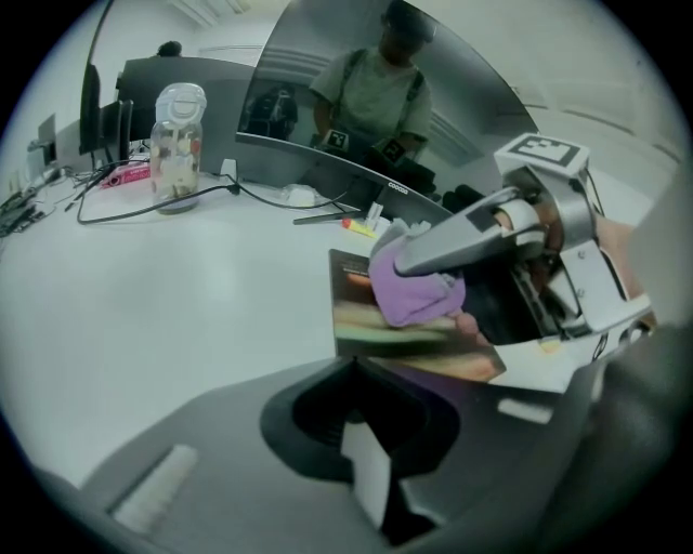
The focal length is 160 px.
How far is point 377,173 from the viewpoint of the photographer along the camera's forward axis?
0.27m

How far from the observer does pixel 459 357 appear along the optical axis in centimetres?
15.4

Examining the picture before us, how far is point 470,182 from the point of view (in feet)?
0.95

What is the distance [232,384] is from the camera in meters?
0.08

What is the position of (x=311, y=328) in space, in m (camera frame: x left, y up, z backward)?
(0.031, -0.042, -0.127)

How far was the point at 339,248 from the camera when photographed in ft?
0.80

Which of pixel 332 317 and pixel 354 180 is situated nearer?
pixel 332 317

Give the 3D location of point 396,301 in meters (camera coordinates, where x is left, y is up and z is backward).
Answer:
(-0.037, -0.020, -0.124)

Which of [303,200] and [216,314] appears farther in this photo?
[303,200]

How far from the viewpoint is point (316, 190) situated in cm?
35.4

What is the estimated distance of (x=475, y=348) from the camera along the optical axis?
173 millimetres

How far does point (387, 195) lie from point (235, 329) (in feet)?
1.34

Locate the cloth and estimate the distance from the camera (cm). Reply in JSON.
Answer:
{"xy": [417, 291], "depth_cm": 11.4}

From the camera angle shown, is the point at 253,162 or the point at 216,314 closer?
the point at 216,314

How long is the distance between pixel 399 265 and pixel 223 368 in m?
0.14

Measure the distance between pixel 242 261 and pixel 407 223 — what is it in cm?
44.7

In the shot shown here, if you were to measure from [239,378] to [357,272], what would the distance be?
0.17 meters

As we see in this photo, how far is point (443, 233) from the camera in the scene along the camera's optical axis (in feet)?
0.33
